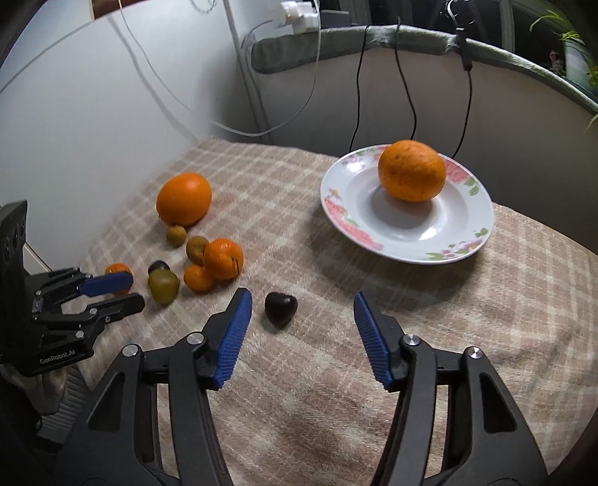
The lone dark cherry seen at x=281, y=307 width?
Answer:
2.3 cm.
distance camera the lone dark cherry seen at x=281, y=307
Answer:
16.1 cm.
